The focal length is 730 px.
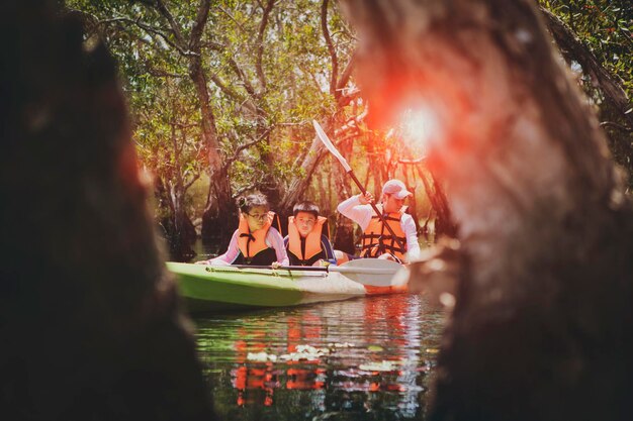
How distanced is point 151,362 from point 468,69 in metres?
1.25

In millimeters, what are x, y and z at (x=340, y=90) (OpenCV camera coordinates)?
(591, -2990, 18188)

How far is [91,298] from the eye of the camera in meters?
2.09

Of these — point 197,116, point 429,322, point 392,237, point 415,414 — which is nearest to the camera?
point 415,414

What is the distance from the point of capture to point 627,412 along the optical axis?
7.02ft

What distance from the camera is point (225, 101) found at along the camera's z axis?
18.9 m

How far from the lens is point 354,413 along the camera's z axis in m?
3.59

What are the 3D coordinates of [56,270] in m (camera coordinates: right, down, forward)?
(-0.74, 0.17, 2.09)

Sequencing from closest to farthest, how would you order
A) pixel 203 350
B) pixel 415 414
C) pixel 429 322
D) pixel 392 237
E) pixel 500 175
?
pixel 500 175 → pixel 415 414 → pixel 203 350 → pixel 429 322 → pixel 392 237

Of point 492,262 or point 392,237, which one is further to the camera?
point 392,237

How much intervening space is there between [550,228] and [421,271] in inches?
17.9

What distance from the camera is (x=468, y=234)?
2.17 m

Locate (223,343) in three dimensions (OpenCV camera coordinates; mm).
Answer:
(-756, 1091, 5980)

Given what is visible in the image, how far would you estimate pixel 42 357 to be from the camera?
2121 mm

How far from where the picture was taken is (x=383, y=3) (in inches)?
82.2

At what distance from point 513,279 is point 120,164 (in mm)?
1194

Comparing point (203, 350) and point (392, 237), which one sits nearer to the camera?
point (203, 350)

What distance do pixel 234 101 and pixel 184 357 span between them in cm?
1698

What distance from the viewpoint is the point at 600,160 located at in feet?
7.14

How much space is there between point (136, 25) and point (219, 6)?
366cm

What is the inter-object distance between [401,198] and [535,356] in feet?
27.2

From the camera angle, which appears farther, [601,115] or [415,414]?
[601,115]

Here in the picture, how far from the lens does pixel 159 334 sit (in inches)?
85.4
